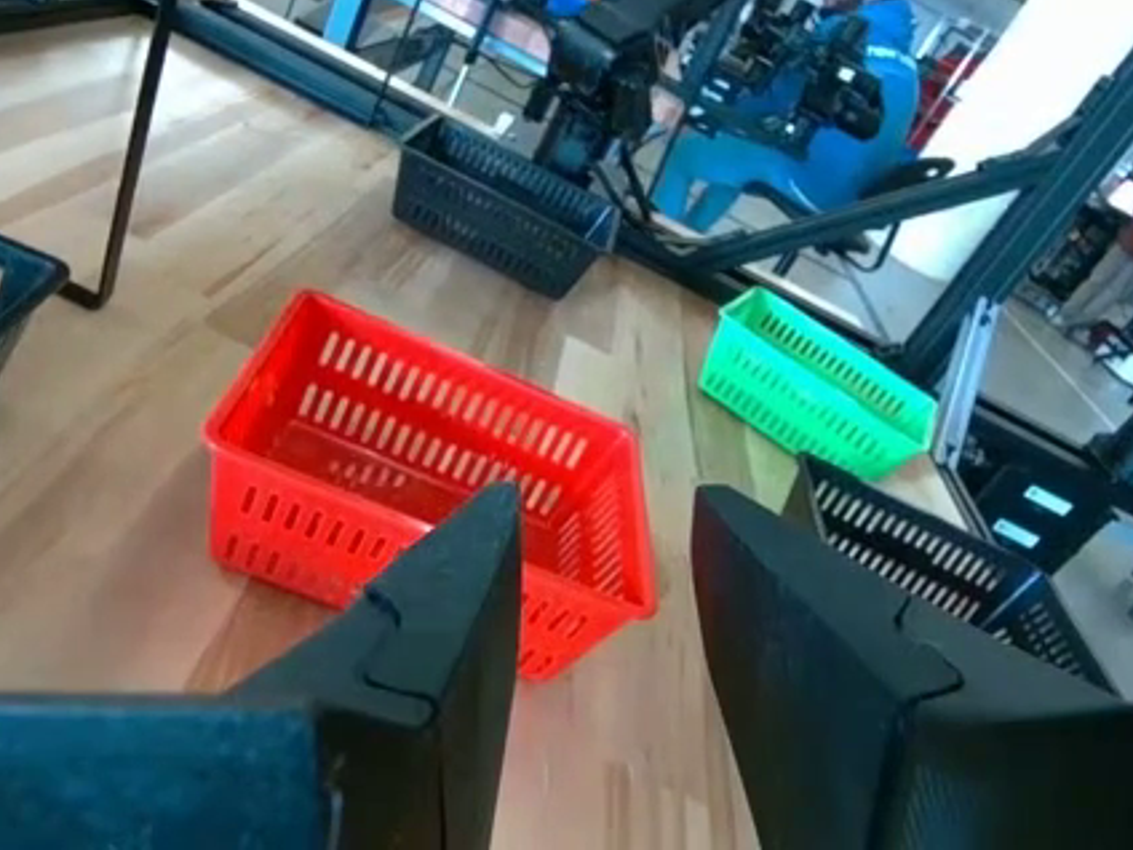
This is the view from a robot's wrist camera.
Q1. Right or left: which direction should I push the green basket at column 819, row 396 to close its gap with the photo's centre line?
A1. left

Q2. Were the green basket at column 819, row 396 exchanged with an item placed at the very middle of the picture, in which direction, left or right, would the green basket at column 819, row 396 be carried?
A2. left

